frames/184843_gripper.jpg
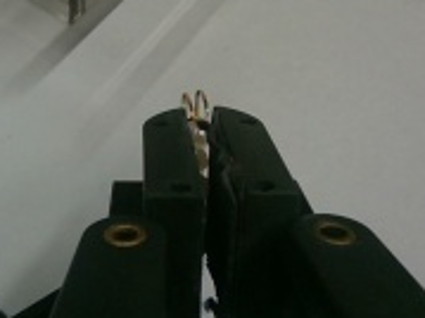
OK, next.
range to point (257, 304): 3.3 inches
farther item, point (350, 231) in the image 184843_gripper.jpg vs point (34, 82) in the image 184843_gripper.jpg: Point (34, 82) in the image 184843_gripper.jpg
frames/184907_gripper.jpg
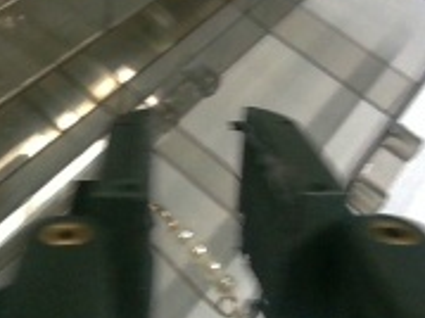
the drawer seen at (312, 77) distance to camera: 9.5 inches
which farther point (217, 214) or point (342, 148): Point (342, 148)
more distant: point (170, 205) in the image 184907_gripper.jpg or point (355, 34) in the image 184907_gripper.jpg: Point (355, 34) in the image 184907_gripper.jpg
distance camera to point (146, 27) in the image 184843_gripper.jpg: 9.3 inches
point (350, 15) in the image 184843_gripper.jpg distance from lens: 10.1 inches
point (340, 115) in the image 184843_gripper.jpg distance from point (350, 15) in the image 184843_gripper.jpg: 2.4 inches
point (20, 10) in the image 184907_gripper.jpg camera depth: 3.9 inches
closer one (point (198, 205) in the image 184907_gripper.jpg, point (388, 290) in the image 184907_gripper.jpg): Point (388, 290) in the image 184907_gripper.jpg
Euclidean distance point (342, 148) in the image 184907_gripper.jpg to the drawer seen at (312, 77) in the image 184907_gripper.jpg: 1.5 inches
